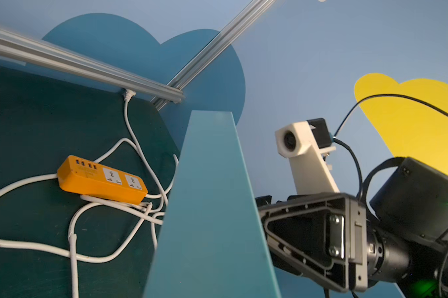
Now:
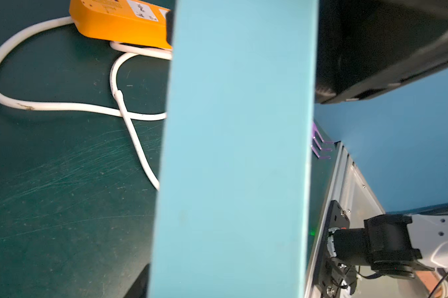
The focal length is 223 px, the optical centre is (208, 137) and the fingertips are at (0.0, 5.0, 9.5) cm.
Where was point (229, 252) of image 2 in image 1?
out of view
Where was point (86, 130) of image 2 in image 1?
[33, 267]
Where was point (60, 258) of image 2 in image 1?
out of view
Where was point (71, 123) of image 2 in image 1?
[23, 260]
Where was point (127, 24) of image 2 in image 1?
[97, 185]
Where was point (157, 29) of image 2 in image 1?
[120, 189]
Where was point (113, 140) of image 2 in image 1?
[54, 279]
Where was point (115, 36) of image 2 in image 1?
[86, 191]
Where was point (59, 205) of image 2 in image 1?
out of view
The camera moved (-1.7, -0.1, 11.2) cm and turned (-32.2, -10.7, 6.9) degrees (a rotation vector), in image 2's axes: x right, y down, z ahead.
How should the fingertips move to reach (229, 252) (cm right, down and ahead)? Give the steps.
Same point in image 1: out of view, so can't triangulate
Depth ≈ 5.6 cm
Right of the camera ≈ 0.5 cm
Down from the camera ≈ 2.7 cm
From the fingertips = (right, down, depth) - fingertips = (0.5, 2.7, 5.6) - (0.0, 5.0, 9.5) = (0.5, -2.3, -3.9) cm
Would the fingertips close on that exact spot? no
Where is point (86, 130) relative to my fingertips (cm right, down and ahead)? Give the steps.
Same point in image 1: (33, 267)
Lens distortion: small, but non-square pixels can throw off triangulation
Depth ≈ 23.5 cm
Right of the camera = (x - centre x) · depth / focal length = (86 - 208) · 23.5 / 223 = -12.9 cm
Down from the camera = (y - centre y) · depth / focal length = (130 - 137) · 23.5 / 223 = -0.7 cm
From the fingertips = (right, down, depth) - fingertips = (-12.9, -0.7, 23.5) - (0.0, 5.0, 9.5) = (-12.9, -5.7, 14.0) cm
Would the fingertips close on that exact spot? no
